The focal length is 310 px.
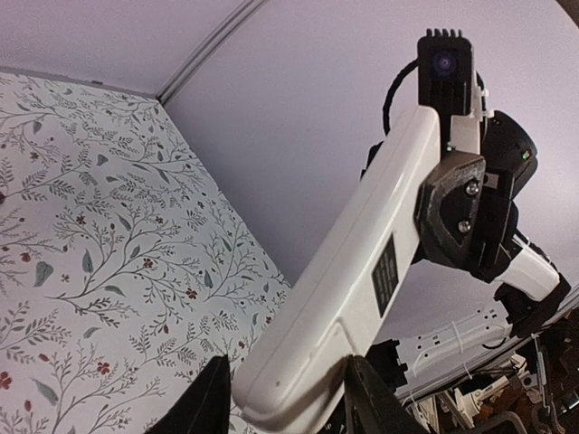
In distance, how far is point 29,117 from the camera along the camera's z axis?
32.4 centimetres

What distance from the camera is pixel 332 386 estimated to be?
0.085 meters

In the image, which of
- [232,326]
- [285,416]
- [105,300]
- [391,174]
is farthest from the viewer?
[232,326]

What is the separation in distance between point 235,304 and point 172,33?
58.2 cm

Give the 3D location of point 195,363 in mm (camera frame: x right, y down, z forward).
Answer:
(-111, 184, 337)

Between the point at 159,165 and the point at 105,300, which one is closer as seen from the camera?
the point at 105,300

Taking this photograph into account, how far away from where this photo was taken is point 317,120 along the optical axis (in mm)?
646

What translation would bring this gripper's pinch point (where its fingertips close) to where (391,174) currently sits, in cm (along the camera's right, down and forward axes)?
(3.4, -6.5, 0.4)

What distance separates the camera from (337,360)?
0.269 ft

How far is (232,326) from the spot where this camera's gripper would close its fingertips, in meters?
0.367

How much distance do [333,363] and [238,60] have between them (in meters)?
0.741

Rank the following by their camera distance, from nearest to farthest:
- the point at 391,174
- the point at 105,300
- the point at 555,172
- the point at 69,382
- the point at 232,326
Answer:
the point at 391,174
the point at 69,382
the point at 105,300
the point at 232,326
the point at 555,172

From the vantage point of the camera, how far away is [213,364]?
84 mm

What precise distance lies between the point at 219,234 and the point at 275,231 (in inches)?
7.04

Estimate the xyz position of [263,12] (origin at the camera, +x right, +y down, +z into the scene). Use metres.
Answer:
(-0.056, -0.490, 0.646)

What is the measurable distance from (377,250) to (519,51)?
0.726 meters

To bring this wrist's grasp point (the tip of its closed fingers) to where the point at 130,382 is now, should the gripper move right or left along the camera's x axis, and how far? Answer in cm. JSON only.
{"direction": "left", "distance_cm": 15.8}

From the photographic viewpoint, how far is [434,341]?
1.393 ft

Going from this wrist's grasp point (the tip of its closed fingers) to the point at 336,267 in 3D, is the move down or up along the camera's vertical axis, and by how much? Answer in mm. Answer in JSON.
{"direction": "up", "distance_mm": 38}

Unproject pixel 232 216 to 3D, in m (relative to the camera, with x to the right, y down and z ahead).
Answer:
(-0.114, 0.008, 0.635)

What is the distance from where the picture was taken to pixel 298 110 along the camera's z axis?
65.6 cm

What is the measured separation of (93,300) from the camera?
0.280 meters

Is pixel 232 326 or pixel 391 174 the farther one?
pixel 232 326

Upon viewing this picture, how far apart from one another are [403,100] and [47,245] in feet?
2.136

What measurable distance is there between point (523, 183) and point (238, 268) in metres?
0.455

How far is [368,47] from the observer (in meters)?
0.589

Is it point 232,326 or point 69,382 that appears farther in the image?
point 232,326
